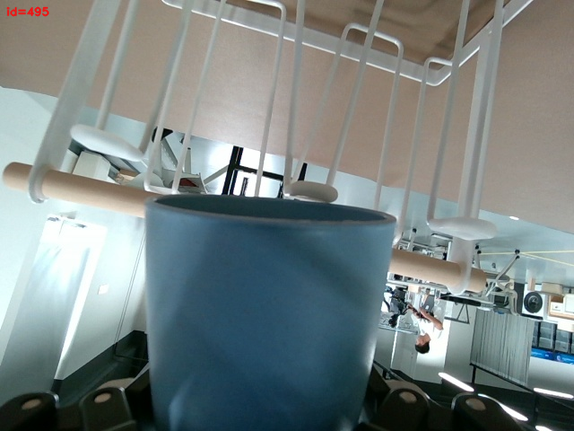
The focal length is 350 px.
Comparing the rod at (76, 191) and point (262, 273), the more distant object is the rod at (76, 191).
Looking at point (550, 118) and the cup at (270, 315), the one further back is point (550, 118).
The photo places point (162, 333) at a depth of nine centimetres.
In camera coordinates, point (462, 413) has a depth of ten centimetres.
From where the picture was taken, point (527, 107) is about thirty-one centimetres away.
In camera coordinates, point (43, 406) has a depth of ten centimetres.
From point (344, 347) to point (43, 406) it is nine centimetres.
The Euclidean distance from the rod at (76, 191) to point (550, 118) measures thirty-eight centimetres.
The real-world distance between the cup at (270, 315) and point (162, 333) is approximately three centimetres.
